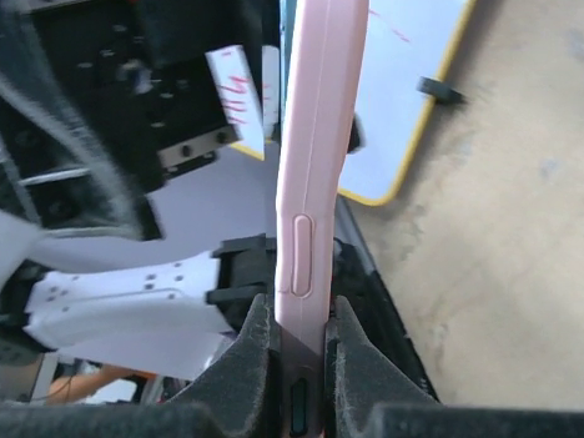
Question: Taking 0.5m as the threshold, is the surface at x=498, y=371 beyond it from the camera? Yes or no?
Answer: no

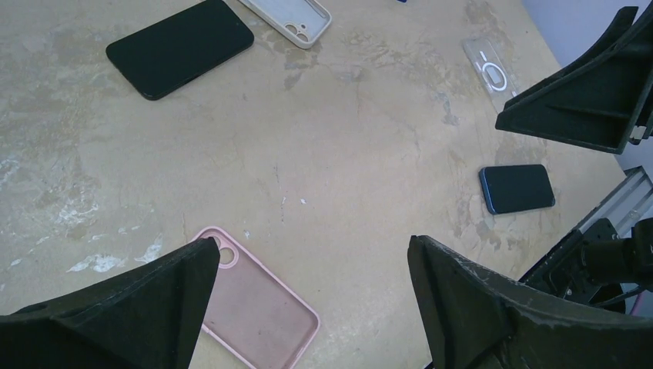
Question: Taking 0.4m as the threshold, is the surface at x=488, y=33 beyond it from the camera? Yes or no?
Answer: yes

